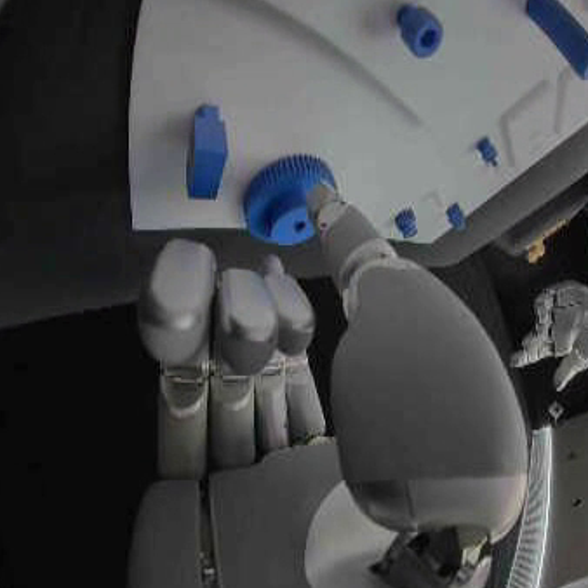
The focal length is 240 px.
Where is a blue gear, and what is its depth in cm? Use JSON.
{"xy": [273, 200], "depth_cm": 12.5}
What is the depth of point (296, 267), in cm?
25.6
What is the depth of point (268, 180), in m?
0.12
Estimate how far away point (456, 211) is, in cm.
25.2
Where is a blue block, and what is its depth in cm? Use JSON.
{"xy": [207, 141], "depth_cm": 6.8}
